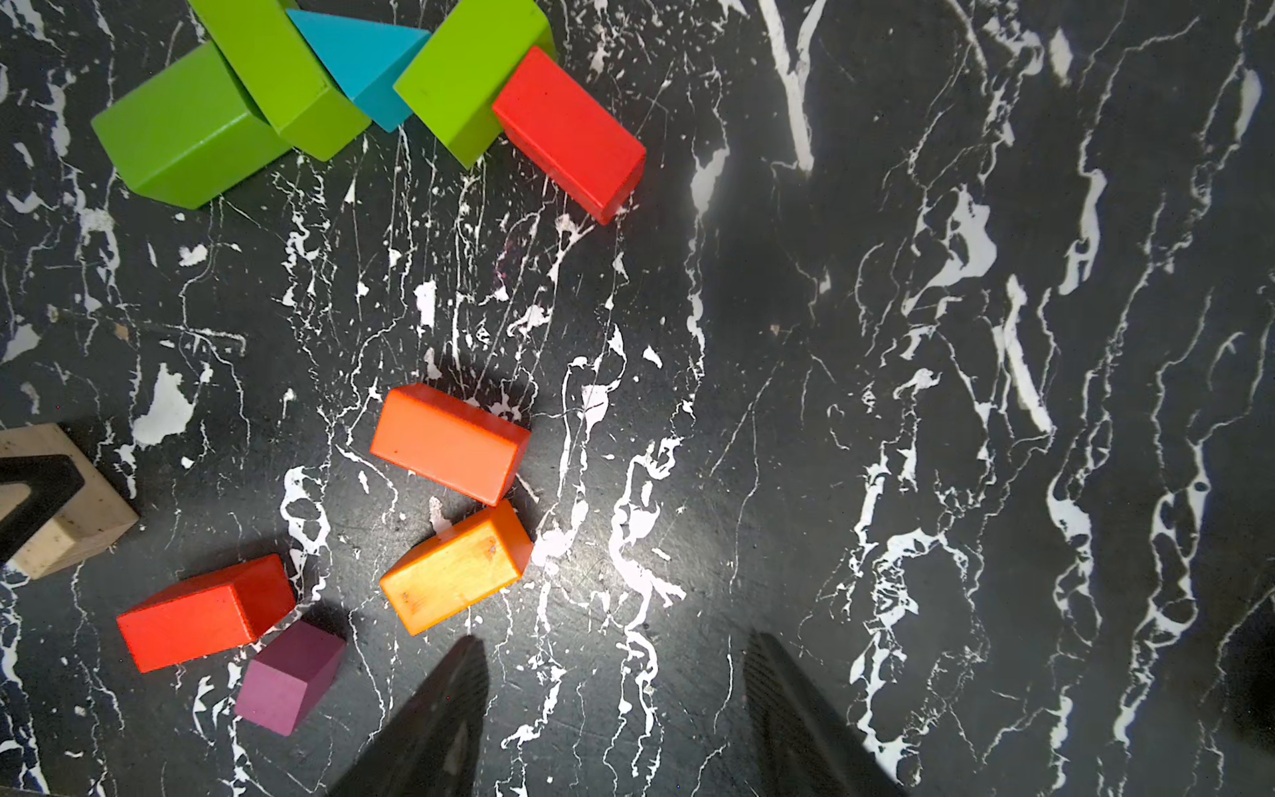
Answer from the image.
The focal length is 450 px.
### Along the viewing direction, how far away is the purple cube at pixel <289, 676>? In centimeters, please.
Approx. 20.8 centimeters

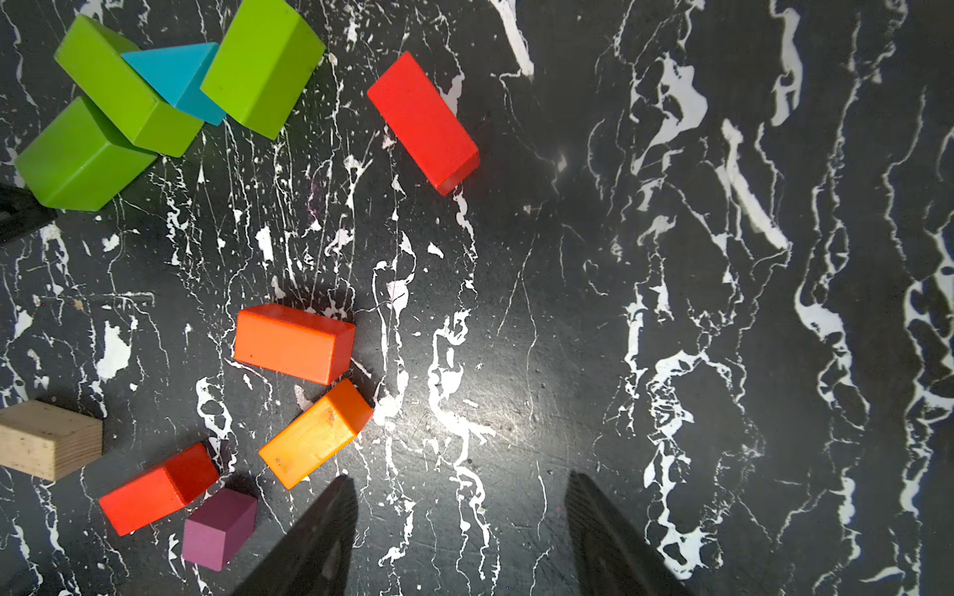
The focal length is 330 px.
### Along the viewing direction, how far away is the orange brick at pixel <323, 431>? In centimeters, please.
Approx. 19.8 centimeters

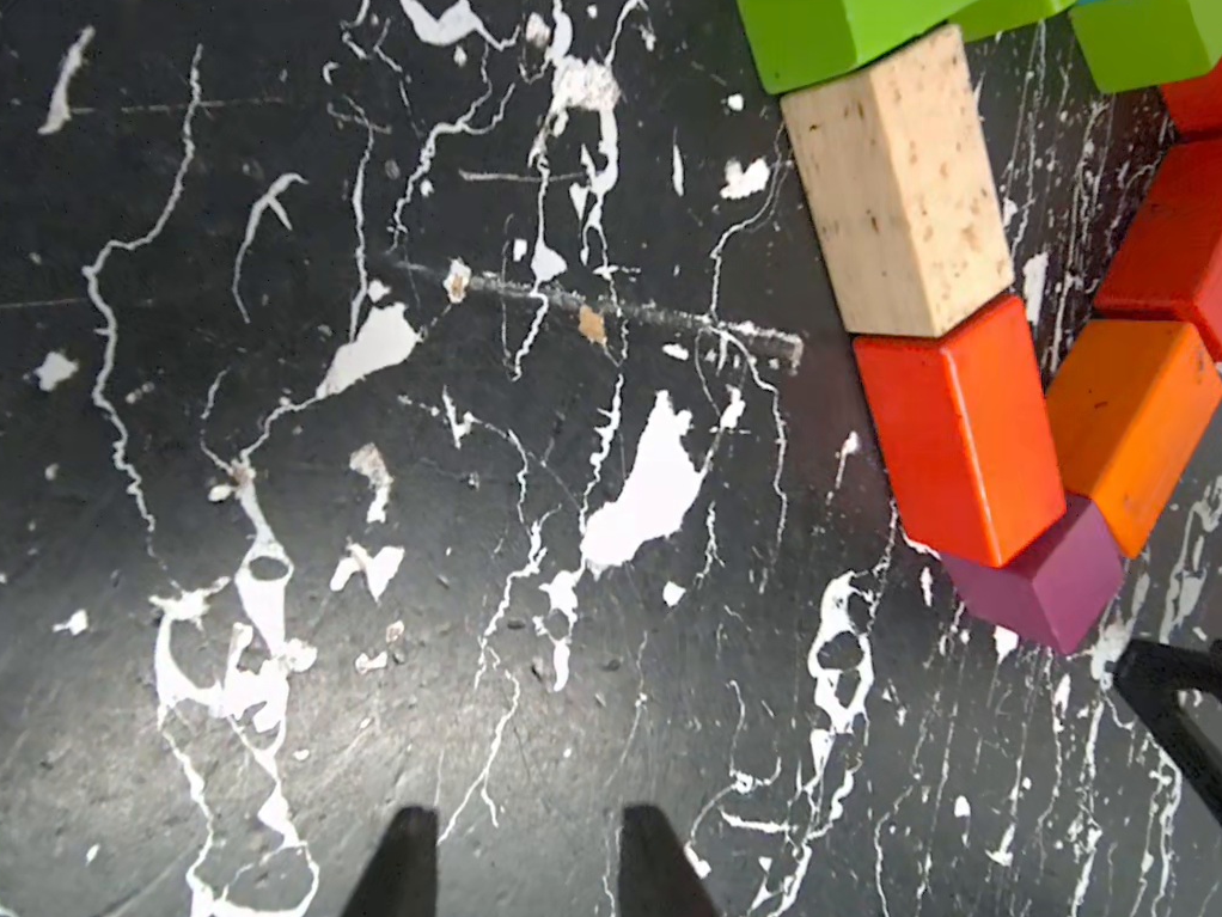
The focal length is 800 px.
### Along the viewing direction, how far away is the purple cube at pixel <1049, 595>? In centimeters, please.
Approx. 21.1 centimeters

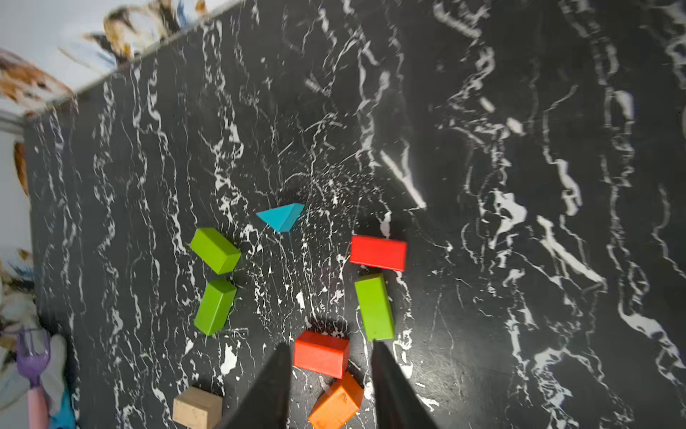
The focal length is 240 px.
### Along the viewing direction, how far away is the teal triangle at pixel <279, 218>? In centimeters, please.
Approx. 29.3 centimeters

